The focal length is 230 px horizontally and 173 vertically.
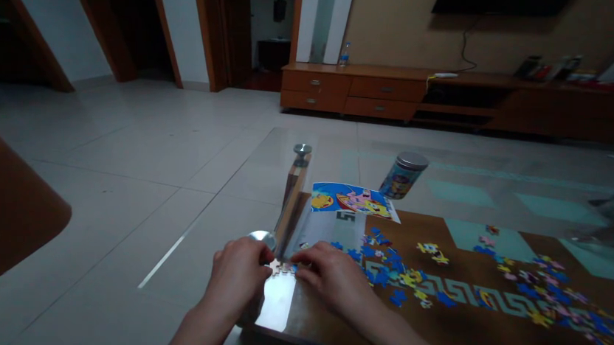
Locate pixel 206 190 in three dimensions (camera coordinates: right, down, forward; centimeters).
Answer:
(-45.4, 10.9, 101.7)

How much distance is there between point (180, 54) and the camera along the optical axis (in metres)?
1.833

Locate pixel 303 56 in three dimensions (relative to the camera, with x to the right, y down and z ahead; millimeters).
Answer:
(-27, -1229, 1710)

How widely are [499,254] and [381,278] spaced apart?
0.697 feet

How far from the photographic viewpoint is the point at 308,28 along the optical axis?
5.056ft

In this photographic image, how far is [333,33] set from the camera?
5.119ft

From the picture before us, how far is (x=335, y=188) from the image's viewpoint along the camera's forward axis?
494 millimetres

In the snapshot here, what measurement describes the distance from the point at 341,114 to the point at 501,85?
94.8 cm

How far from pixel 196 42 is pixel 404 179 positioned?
7.541 ft

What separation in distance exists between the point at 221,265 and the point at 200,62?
7.822 feet

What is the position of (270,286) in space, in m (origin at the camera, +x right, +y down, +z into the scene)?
(-0.118, 0.468, 0.780)

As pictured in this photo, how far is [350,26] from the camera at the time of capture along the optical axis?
152.4 centimetres

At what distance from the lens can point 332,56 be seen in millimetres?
1717

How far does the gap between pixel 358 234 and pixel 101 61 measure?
9.566 ft

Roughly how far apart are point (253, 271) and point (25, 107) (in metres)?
2.367

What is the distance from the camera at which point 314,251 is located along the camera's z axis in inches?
13.13

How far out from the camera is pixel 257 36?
2422 millimetres

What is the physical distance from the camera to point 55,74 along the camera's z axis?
1.587 metres
